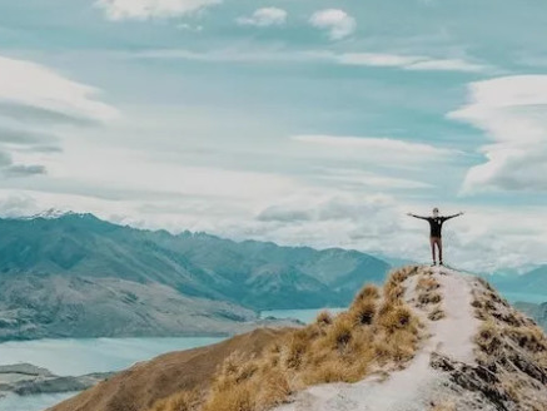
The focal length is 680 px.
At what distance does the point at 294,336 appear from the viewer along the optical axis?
1591 inches

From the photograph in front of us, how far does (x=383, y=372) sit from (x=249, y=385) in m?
6.41

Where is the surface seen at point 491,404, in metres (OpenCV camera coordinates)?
(9.83, 9.03, 30.30)

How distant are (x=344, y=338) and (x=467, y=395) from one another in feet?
34.3

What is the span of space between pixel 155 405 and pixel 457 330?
56.0 feet

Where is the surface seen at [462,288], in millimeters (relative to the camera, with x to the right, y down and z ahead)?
(13290, 6029, 46865)

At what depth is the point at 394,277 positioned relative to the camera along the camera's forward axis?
52464 mm

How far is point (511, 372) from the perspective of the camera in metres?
35.5

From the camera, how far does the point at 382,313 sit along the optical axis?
4145 centimetres

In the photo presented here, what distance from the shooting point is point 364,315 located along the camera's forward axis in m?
42.8

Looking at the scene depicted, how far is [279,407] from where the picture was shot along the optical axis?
80.3 ft

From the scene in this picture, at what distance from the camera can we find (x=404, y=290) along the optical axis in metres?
49.6

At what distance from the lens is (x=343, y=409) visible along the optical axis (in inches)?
985

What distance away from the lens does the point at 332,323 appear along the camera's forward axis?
41.1m

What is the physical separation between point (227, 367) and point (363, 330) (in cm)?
851

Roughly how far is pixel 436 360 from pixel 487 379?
2701 millimetres

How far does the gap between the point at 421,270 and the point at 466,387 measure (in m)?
23.1

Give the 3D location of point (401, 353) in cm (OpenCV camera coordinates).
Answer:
(648, 758, 3416)
